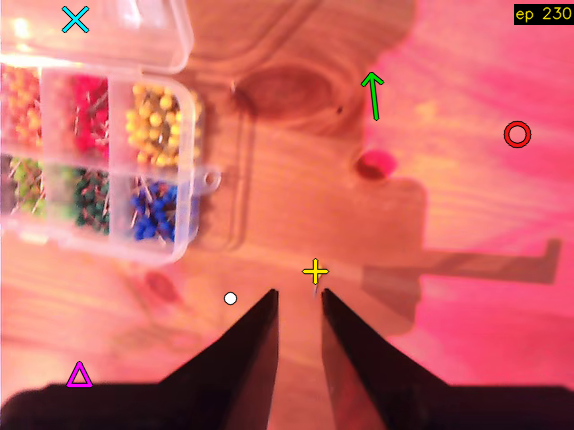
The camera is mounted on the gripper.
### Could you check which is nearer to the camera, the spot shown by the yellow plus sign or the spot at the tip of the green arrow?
the spot at the tip of the green arrow

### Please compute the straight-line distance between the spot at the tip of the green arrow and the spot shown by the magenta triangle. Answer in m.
0.186 meters

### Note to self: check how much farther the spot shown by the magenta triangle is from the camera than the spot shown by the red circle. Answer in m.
0.061 meters

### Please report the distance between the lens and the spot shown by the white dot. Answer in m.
0.169 meters

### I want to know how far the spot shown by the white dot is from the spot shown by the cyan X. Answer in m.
0.119 meters

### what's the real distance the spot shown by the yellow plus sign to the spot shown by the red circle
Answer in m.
0.084 meters

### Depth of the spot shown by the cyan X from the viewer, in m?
0.146 meters

